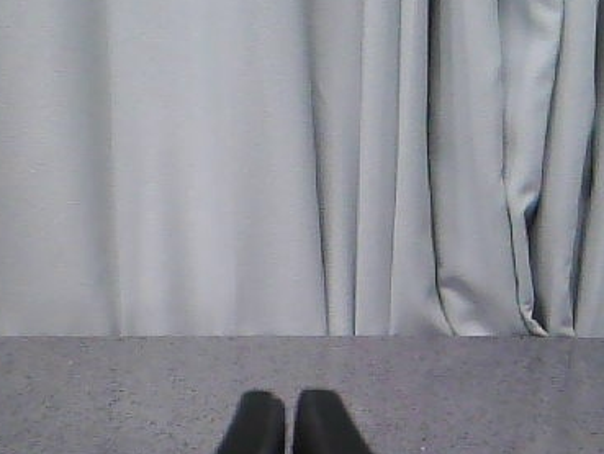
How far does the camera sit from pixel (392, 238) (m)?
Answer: 0.737 m.
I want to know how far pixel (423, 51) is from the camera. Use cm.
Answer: Looks like 68.3 cm.
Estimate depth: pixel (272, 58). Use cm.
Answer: 69.5 cm.
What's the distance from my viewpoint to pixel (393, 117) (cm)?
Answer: The camera is 70.2 cm from pixel (393, 117).
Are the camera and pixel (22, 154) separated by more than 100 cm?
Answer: Nope
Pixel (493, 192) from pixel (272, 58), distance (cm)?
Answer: Roughly 22.7 cm.
